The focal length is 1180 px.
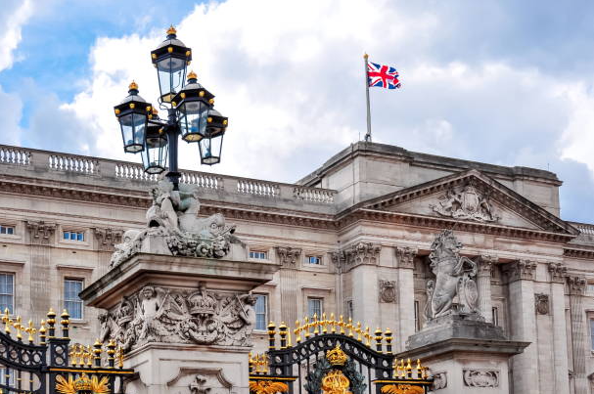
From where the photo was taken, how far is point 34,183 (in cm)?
4775

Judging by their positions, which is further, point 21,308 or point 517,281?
point 517,281

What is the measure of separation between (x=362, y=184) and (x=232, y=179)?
6046mm

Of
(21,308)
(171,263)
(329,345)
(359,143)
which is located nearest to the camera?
(171,263)

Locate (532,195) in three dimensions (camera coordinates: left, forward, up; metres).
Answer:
(-12.27, 61.24, 0.10)

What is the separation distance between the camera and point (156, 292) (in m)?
14.8

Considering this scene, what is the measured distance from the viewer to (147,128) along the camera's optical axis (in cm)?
1680

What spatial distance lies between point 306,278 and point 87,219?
10714 millimetres

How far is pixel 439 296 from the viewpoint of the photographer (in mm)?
18655

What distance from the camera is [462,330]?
18.0 metres

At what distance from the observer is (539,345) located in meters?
57.6

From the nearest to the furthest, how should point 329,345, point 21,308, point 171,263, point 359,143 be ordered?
point 171,263 < point 329,345 < point 21,308 < point 359,143

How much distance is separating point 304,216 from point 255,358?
123ft

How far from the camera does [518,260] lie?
57900mm

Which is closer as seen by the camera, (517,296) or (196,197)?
(196,197)

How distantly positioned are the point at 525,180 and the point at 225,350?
48.1 meters

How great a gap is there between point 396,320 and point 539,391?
8733mm

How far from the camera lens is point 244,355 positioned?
15226 millimetres

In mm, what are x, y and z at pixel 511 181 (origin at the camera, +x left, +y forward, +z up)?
(-11138, 61183, 814)

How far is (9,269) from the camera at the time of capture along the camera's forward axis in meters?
47.3

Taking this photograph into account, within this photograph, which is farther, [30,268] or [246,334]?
[30,268]

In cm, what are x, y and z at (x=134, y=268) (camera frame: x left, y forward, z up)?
(203, 1470, -89)

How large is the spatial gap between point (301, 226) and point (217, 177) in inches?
181
